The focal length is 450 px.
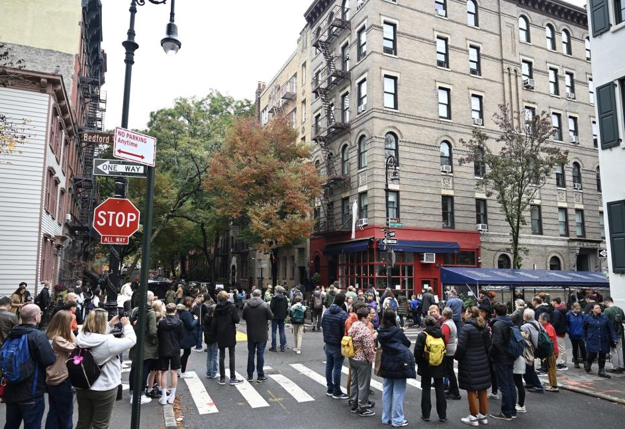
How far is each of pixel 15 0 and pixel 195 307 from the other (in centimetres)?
2058

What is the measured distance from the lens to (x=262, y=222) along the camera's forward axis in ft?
89.7

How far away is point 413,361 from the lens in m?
7.31

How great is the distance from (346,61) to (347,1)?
14.5ft

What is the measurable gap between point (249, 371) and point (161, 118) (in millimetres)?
29993

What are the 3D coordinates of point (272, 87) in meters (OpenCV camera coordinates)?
(-4.15, -13.14, 46.24)

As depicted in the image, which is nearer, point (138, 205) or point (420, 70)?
point (420, 70)

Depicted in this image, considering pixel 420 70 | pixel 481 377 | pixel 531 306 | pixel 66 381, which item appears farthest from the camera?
pixel 420 70

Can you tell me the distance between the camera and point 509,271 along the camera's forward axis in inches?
900

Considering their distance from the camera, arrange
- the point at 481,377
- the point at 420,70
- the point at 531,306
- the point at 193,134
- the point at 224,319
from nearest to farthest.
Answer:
1. the point at 481,377
2. the point at 224,319
3. the point at 531,306
4. the point at 420,70
5. the point at 193,134

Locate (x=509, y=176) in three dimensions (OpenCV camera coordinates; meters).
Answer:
(11.37, -2.20, 25.73)

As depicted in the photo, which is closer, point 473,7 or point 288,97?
point 473,7

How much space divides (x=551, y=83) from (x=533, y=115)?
753cm

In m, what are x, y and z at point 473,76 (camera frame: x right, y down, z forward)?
(10.96, -9.42, 30.40)

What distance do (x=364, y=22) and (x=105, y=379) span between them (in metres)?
28.0

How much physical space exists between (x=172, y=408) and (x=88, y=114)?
31721 mm

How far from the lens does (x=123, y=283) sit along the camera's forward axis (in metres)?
25.9

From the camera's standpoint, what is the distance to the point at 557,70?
3389 cm

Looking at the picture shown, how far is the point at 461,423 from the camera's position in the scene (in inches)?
297

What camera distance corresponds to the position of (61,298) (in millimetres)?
16078

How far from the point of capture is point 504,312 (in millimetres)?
8254

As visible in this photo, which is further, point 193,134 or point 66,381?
point 193,134

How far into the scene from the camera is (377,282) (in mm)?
26586
